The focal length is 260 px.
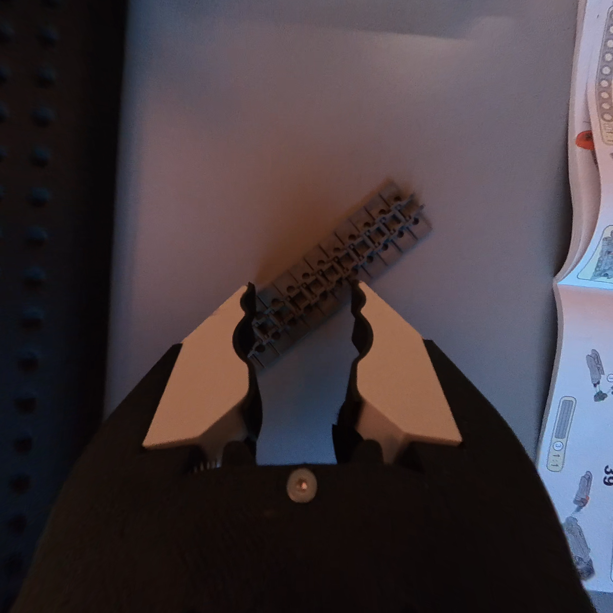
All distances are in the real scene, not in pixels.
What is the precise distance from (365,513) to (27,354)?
0.18m

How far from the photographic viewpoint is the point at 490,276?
0.16 metres

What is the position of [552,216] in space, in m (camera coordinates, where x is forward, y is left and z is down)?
(0.159, -0.152, -0.056)

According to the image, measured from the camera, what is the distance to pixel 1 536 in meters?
0.14

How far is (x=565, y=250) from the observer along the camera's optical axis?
0.16 metres

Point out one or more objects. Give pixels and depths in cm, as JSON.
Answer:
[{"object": "open instruction booklet", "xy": [590, 298], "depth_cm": 15.4}, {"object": "black perforated board", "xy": [49, 232], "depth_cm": 13.8}]

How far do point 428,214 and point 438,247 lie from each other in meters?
0.02

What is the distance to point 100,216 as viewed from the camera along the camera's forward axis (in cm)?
15.0

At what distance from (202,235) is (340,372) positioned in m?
0.12

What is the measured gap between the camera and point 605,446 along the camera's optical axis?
0.510 feet

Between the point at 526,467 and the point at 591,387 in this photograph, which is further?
the point at 591,387

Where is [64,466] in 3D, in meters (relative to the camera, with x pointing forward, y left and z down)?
(0.142, 0.133, 0.088)

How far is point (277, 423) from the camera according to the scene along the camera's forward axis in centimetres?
15.9

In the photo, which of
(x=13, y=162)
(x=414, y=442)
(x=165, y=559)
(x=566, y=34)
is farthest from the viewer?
(x=566, y=34)

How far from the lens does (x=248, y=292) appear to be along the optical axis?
0.12 meters

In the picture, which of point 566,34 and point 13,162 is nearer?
point 13,162

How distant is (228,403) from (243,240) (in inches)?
4.44

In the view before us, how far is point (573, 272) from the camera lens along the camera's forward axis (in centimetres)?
14.9
